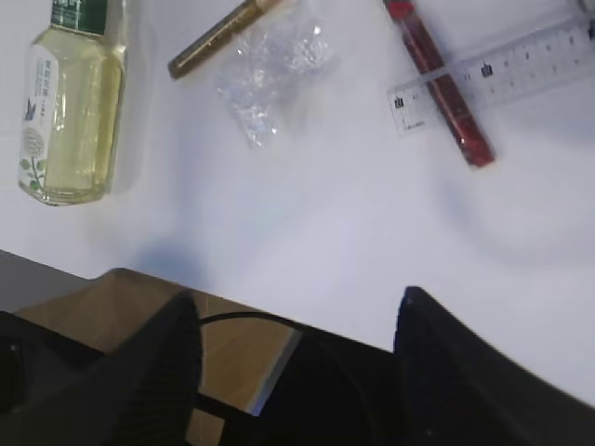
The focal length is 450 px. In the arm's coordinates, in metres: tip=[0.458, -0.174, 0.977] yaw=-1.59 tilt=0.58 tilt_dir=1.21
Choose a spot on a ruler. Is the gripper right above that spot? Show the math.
Ruler: pixel (554, 56)
Spot straight below the gripper: (451, 183)
Gap right in the image ≈ 0.047 m
Gap up in the image ≈ 0.071 m
Image right, in the arm's axes = (cos(yaw), sin(yaw)) = (cos(-1.59), sin(-1.59)) = (-0.019, -1.000)
Image up, in the arm's axes = (-sin(yaw), cos(yaw)) = (1.000, -0.019)
Move = gap right · image right + gap up · image up = 0.047 · (-0.019, -1.000) + 0.071 · (1.000, -0.019) = (0.070, -0.048) m
Target = tip + move = (0.458, -0.174) + (0.070, -0.048) = (0.528, -0.222) m
Distance to move = √(0.070² + (-0.048)²) = 0.085 m
Lined up (within 0.02 m)? 0.085 ≥ 0.02, so no
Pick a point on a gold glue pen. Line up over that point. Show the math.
Gold glue pen: pixel (191, 56)
Spot straight below the gripper: (451, 183)
Gap right in the image ≈ -0.201 m
Gap up in the image ≈ 0.080 m
Image right, in the arm's axes = (cos(yaw), sin(yaw)) = (cos(-1.59), sin(-1.59)) = (-0.019, -1.000)
Image up, in the arm's axes = (-sin(yaw), cos(yaw)) = (1.000, -0.019)
Move = gap right · image right + gap up · image up = -0.201 · (-0.019, -1.000) + 0.080 · (1.000, -0.019) = (0.084, 0.199) m
Target = tip + move = (0.458, -0.174) + (0.084, 0.199) = (0.542, 0.025) m
Distance to move = √(0.084² + 0.199²) = 0.216 m
Lined up before the move (within 0.02 m)? 0.216 ≥ 0.02, so no
